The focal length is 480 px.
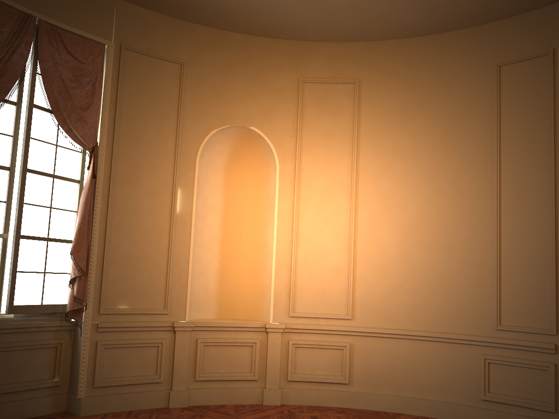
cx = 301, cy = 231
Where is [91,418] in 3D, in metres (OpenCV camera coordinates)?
(-1.99, 1.77, 4.58)

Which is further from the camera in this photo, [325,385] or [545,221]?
[325,385]

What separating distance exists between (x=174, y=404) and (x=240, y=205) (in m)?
2.39

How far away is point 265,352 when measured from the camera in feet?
17.9

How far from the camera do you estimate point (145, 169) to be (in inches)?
203

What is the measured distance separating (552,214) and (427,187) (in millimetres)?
1290

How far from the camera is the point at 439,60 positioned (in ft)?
18.1

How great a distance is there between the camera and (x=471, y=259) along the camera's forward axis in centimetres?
511

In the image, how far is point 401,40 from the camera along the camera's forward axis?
569 centimetres

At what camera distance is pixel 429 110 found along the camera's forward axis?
18.0 ft

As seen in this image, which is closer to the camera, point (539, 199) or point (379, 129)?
point (539, 199)

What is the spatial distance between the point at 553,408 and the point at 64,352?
4727mm

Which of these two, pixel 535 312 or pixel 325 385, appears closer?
pixel 535 312

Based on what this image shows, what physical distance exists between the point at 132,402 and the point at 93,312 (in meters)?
1.00

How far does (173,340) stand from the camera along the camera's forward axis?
518 cm

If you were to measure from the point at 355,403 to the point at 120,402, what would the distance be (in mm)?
2457

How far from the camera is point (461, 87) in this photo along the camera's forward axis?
5362 mm

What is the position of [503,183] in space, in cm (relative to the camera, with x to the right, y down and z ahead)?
(209, -50, 502)

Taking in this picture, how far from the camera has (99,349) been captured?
188 inches

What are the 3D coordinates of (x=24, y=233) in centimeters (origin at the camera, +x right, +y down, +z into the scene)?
(-256, 1, 448)

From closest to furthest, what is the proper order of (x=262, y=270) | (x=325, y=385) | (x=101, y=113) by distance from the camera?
(x=101, y=113), (x=325, y=385), (x=262, y=270)

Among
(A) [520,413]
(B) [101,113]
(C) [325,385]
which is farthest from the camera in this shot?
(C) [325,385]

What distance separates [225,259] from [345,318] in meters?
1.62
